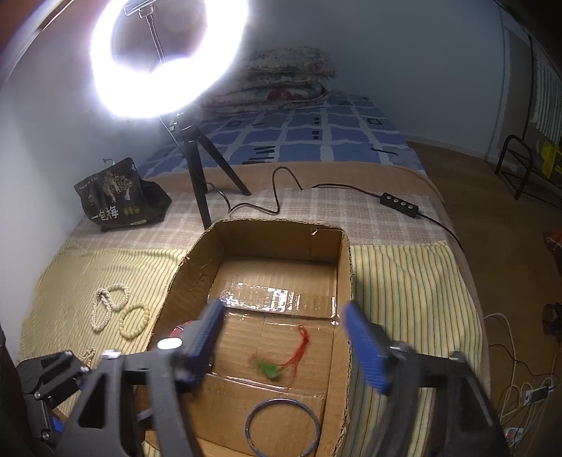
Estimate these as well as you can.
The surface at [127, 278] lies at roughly 30 cm from the camera.
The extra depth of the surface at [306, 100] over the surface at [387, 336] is 77 cm.
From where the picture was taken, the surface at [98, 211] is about 37 cm away.
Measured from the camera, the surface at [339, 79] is 109 cm away.
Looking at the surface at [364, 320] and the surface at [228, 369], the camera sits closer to the surface at [364, 320].
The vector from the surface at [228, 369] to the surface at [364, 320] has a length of 17 cm.
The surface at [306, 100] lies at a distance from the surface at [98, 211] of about 94 cm.
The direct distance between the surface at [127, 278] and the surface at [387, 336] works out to 38 cm.
